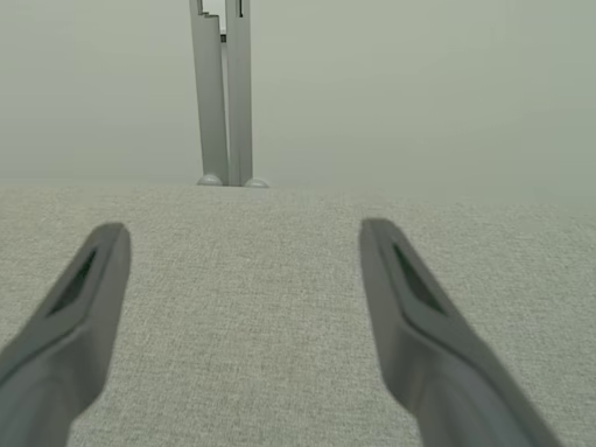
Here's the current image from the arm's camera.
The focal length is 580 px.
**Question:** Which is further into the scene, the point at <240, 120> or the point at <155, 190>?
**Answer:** the point at <240, 120>

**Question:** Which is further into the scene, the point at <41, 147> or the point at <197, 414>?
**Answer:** the point at <41, 147>

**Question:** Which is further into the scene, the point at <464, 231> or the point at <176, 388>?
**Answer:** the point at <464, 231>

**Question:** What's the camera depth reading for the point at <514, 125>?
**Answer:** about 782 mm

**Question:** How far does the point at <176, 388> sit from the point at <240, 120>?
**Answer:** about 561 mm

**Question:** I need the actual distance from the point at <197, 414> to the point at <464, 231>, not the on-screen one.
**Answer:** about 251 mm

